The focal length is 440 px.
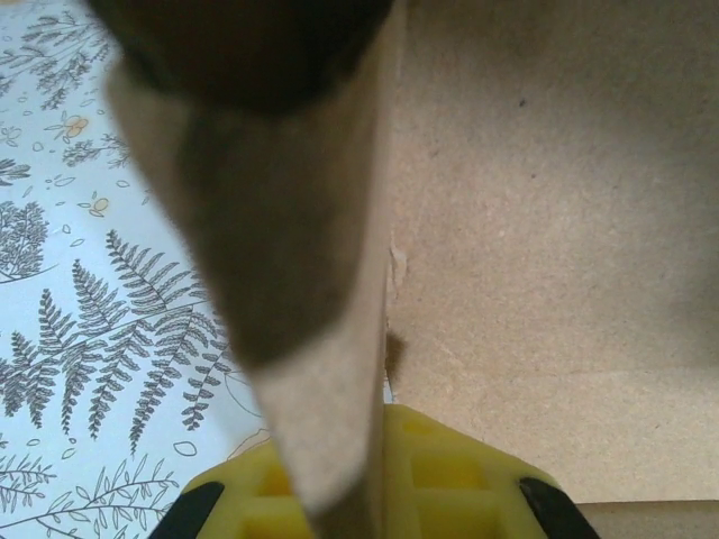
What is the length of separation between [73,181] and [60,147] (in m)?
0.031

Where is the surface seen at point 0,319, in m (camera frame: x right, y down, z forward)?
(-0.160, 0.022, 0.191)

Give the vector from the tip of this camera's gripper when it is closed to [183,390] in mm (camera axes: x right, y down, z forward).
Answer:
(-68, 10, 67)

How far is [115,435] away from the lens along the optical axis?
158 millimetres

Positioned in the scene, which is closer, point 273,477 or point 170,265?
point 273,477

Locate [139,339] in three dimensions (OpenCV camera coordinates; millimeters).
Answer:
(-89, 28, 174)

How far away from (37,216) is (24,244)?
0.63 inches

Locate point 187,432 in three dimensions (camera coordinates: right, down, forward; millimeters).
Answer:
(-62, 57, 153)

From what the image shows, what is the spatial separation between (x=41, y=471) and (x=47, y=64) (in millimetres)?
250

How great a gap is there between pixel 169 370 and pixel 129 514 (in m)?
0.049

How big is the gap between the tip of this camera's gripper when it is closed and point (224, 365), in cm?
8.7

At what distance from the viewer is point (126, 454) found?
15.4 centimetres

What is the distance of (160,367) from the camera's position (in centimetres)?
16.7

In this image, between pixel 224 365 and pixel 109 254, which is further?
pixel 109 254

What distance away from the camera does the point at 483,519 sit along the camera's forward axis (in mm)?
58

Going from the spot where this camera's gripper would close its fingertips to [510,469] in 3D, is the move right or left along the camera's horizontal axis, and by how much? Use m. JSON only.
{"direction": "right", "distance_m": 0.020}

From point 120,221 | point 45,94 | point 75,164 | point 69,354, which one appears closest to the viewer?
point 69,354

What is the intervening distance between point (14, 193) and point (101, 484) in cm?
16.6

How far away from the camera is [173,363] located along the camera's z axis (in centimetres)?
16.7

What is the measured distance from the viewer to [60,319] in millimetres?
186

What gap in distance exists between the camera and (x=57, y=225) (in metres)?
0.211

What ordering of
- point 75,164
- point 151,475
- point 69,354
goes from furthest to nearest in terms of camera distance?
1. point 75,164
2. point 69,354
3. point 151,475

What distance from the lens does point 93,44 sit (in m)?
0.276

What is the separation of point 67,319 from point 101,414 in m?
0.049

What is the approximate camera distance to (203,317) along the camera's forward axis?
0.173 meters

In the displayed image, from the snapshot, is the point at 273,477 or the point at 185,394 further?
the point at 185,394

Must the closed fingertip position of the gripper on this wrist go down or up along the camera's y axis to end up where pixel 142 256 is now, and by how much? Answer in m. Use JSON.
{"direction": "up", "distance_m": 0.040}
